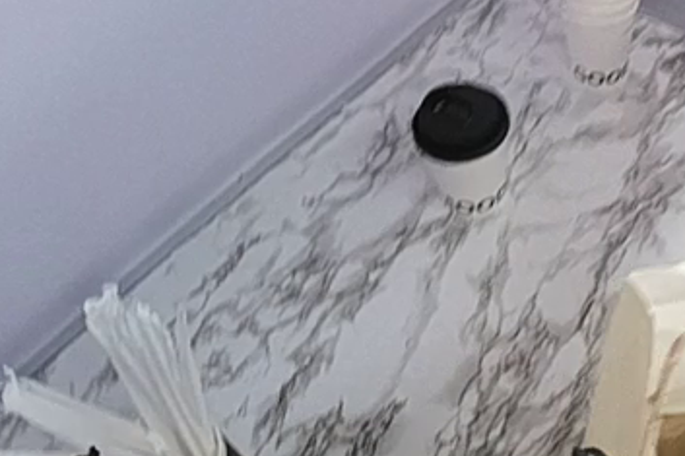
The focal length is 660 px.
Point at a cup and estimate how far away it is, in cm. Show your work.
Position in the image: (462, 121)
Opposite edges: (418, 148), (509, 148)
Size in pixels = 509 - 418 = 91 px
Real size ~ 8.2 cm
Depth = focal length * real size / size in pixels = 660 * 8.2 / 91 = 59.5 cm
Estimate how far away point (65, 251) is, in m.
0.674
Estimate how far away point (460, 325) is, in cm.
55.2
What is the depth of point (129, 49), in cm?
62.2
